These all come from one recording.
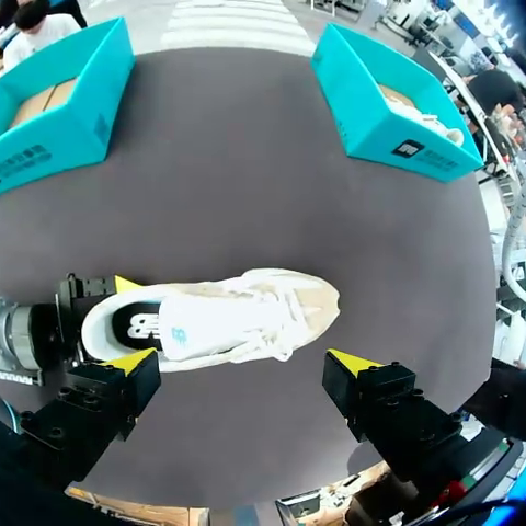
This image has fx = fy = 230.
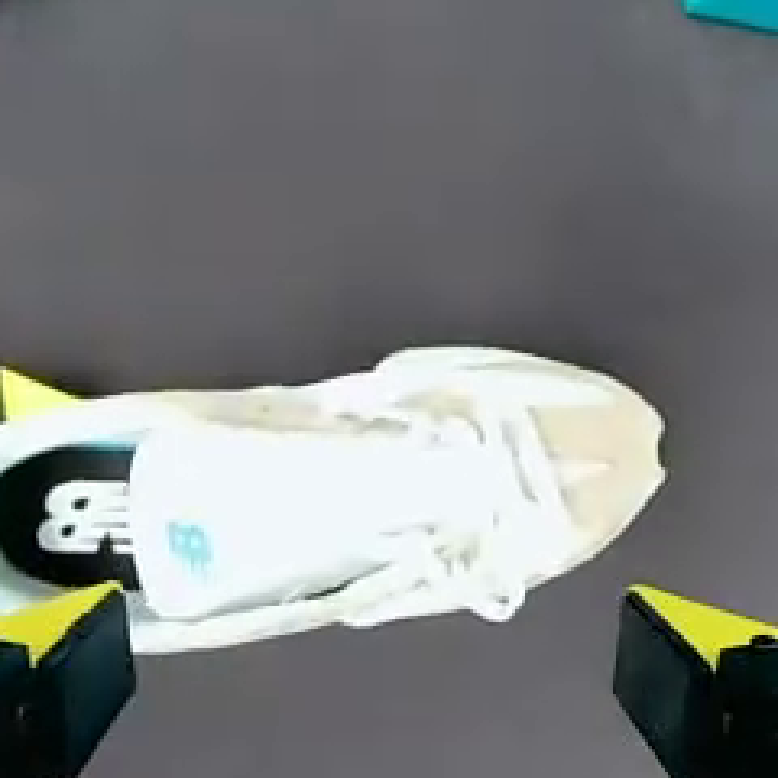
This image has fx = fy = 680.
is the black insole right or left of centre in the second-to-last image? left
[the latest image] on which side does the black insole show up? left
